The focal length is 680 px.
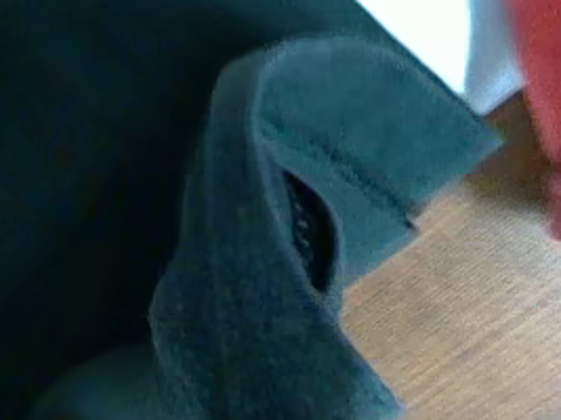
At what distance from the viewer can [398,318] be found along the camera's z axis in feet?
0.589

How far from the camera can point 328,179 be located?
6.09 inches

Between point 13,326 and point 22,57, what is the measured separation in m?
0.076

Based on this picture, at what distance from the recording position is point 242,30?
0.521ft

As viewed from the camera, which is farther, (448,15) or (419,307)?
(419,307)

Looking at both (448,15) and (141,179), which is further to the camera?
(141,179)

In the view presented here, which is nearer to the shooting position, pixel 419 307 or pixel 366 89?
pixel 366 89

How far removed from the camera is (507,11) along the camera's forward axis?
0.497ft

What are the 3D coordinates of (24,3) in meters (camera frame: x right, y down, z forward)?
(-0.062, -0.050, 0.162)

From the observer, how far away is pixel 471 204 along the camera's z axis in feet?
0.556

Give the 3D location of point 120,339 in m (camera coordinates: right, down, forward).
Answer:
(-0.044, 0.036, 0.186)

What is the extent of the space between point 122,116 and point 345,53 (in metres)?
0.063

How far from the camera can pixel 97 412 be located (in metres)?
0.189

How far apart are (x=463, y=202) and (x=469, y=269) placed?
18 millimetres

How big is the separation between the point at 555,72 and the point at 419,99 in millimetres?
29

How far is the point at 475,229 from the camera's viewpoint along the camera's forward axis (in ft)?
0.562

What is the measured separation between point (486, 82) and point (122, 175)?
0.301ft

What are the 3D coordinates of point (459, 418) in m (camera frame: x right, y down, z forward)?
(0.048, 0.057, 0.187)

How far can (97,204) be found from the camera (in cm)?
17.8

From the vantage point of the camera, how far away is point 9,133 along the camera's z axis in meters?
0.174

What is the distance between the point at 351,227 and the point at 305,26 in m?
0.048
